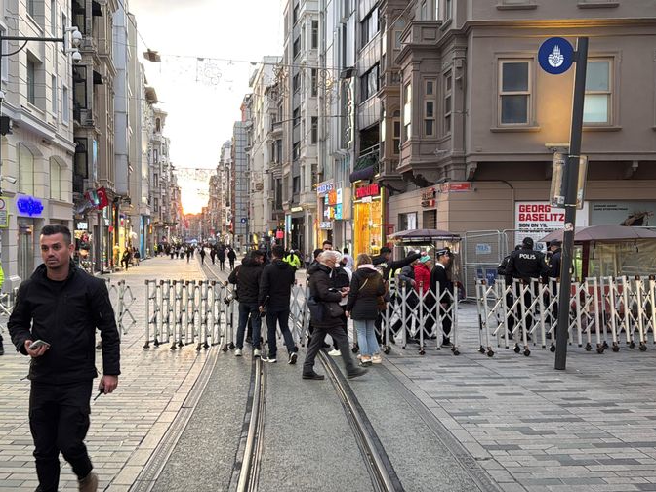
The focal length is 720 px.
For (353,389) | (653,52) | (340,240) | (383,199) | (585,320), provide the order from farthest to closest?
(340,240) > (383,199) > (653,52) > (585,320) > (353,389)

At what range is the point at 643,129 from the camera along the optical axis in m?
22.5

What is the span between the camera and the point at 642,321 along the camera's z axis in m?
12.7

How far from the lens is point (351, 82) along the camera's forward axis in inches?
1561

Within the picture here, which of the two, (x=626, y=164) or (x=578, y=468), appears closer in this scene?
(x=578, y=468)

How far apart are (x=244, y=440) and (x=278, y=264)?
4.76 m

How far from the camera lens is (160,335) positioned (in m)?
12.9

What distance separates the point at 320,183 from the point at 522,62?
27781mm

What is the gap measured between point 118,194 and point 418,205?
33853 millimetres

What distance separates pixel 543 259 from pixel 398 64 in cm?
1511

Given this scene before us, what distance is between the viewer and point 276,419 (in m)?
7.58

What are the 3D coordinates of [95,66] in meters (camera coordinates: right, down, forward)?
(-14.07, -10.83, 42.80)

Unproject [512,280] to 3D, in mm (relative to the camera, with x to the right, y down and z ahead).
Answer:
(3255, 611, 12839)

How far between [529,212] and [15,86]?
17.2 metres

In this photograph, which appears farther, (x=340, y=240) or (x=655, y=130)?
(x=340, y=240)

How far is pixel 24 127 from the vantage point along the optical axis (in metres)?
24.5

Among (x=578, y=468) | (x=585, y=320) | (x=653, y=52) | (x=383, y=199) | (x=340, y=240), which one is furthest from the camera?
(x=340, y=240)

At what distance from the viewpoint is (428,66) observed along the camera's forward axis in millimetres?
24854

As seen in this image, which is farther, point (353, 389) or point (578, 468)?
point (353, 389)

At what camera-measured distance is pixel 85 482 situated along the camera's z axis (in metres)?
4.75

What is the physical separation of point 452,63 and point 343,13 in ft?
67.5

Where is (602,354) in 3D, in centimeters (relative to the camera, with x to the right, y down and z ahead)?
(454, 180, 1211)

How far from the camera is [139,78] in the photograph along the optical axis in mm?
78879
